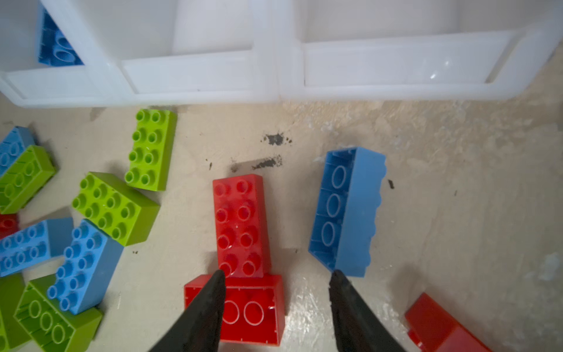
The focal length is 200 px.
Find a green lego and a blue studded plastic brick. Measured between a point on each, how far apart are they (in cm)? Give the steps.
Green lego: at (112, 204), depth ≈ 15.7 cm
Blue studded plastic brick: at (354, 167), depth ≈ 10.4 cm
Offset in the image plane ≈ 17.4 cm
Depth offset = 15.7 − 10.4 = 5.3 cm
Distance = √(offset in the image plane² + depth offset²) = √(17.4² + 5.3²) = 18.2 cm
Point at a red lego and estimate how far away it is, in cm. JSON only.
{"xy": [437, 333], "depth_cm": 9.8}
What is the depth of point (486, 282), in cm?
11.6
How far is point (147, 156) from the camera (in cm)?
16.2
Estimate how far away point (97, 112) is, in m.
0.195
